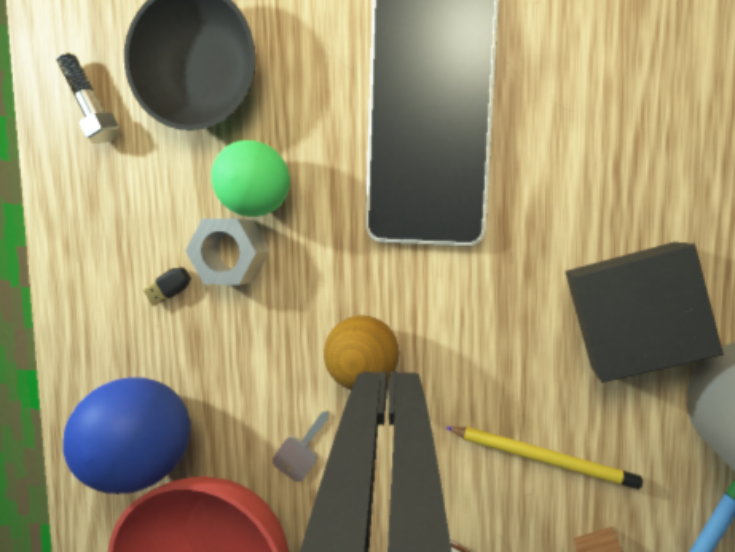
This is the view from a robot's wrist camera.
[request] Estimate how far from the lens the nut at (211, 256) is. Answer in centimeters. A rough figure will do.
[reply] 33 centimeters
[request] what depth is the key at (298, 452) at
Answer in centimeters. A rough figure will do.
[reply] 34 centimeters
[request] Is the box at (644, 311) or is the pen at (549, 457) the farther one from the camera?
[reply] the pen
[request] In this picture, how far from the camera is the ball at (359, 350) in centimeters? A rough figure will do.
[reply] 28 centimeters
